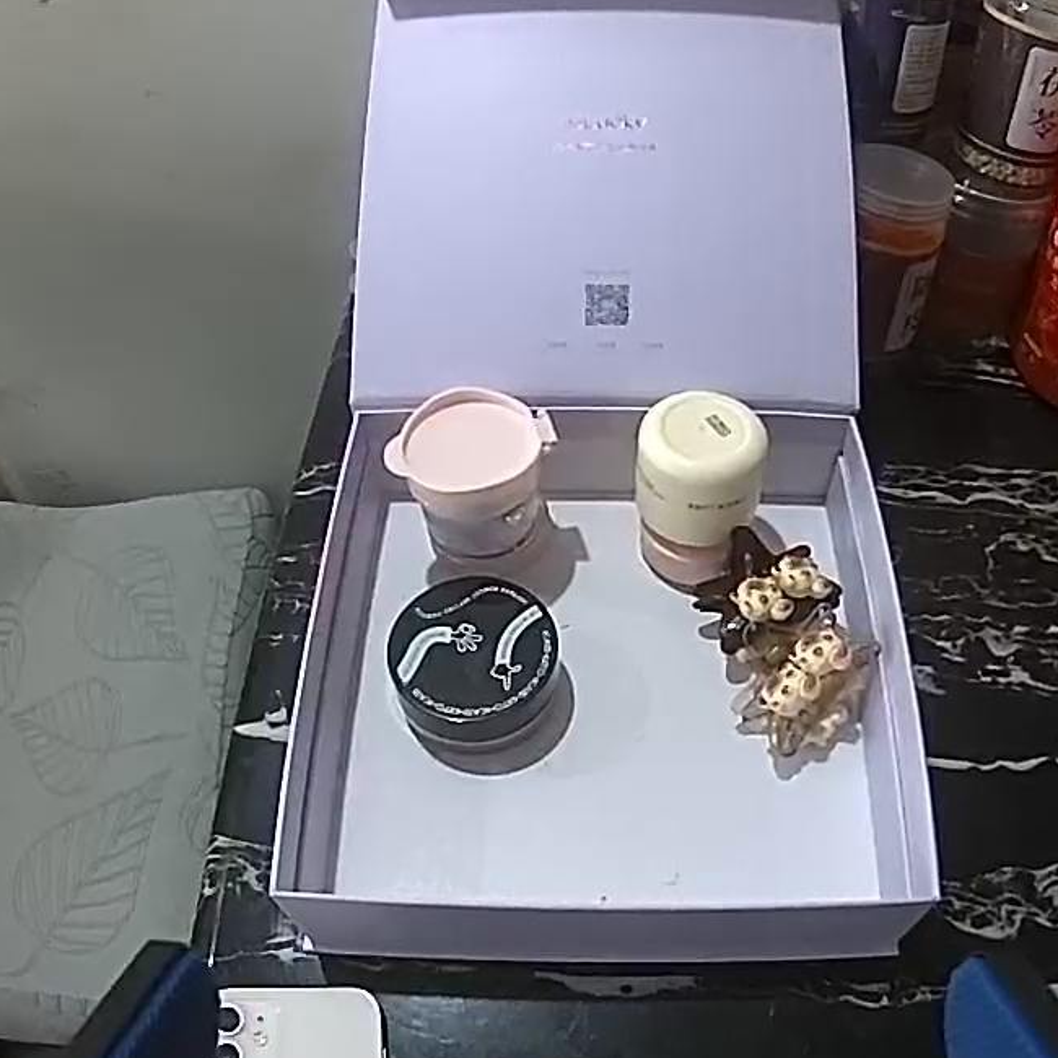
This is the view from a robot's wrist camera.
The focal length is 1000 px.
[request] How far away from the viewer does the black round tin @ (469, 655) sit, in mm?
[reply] 376 millimeters
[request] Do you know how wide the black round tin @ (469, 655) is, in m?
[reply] 0.065 meters
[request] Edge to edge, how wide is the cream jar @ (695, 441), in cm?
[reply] 4.9 centimeters
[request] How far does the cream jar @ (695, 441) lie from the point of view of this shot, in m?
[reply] 0.378 meters
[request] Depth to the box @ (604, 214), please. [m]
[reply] 0.402 meters
